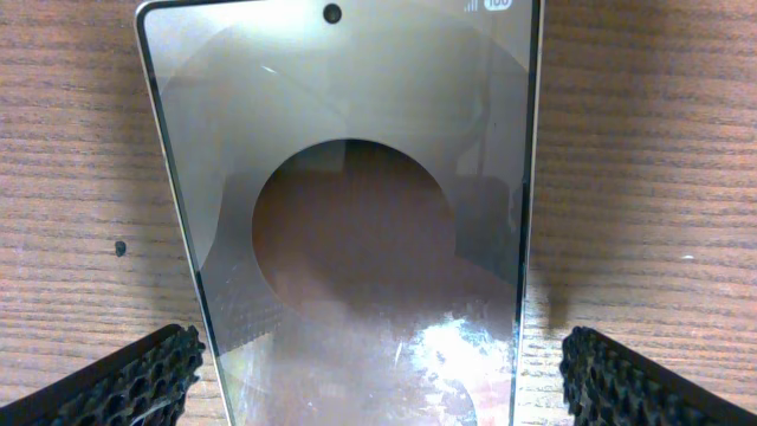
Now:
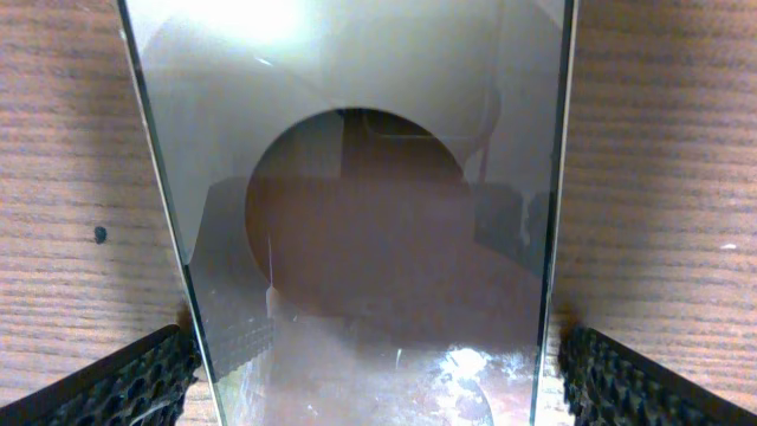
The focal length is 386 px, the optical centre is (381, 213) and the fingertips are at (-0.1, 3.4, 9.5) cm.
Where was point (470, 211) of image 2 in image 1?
[450, 228]
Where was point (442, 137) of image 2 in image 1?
[428, 162]
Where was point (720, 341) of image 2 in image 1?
[683, 342]
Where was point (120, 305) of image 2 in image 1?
[137, 312]
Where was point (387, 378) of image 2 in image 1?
[379, 376]
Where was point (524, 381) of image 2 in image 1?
[504, 380]
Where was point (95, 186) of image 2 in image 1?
[116, 205]
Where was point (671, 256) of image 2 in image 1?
[635, 265]
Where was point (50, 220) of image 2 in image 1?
[75, 235]
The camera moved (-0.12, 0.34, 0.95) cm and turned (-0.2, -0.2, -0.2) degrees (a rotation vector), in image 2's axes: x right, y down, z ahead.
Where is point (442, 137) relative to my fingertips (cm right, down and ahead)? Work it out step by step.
In image 1: (428, 162)
Lens distortion: small
Without the rotation = (428, 162) rotated by (0.2, 0.2, 0.2) degrees = (430, 161)
Shift in y = 161 - 137 = 24 px
Pixels from centre = 161 - 213 = -52 px
Depth = (focal length × move down - pixels from centre × move ahead) / shift = (386 × 0.34 - (-52) × 0.95) / 24 = (131.24 - (-49.4)) / 24 = 180.64 / 24 = 7.5 cm
Right of the camera = (x - centre x) × depth / focal length = (442 - 381) × 7.5 / 386 = 1.2 cm
Down from the camera = (y - centre y) × depth / focal length = (137 - 213) × 7.5 / 386 = -1.5 cm
From the fingertips = (right, down, depth) - fingertips = (1.2, -1.5, 7.5) - (-0.1, 3.4, 9.5) = (1.3, -4.9, -2.0) cm
Between the fingers? no
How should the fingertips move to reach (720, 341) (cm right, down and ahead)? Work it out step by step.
In image 1: (683, 342)
Lens distortion: small
Without the rotation = (683, 342) rotated by (0.2, 0.2, 0.2) degrees = (684, 342)
Shift in x = 684 - 720 = -36 px
Pixels from centre = 684 - 381 = 303 px
Depth = (focal length × move right - pixels from centre × move ahead) / shift = (386 × (-0.12) - 303 × 0.95) / (-36) = (-46.32 - 287.85) / (-36) = -334.17 / (-36) = 9.3 cm
Right of the camera ≈ 8.3 cm
Down from the camera ≈ 3.1 cm
From the fingertips = (right, down, depth) - fingertips = (8.3, 3.1, 9.3) - (-0.1, 3.4, 9.5) = (8.4, -0.3, -0.2) cm
Between the fingers? no
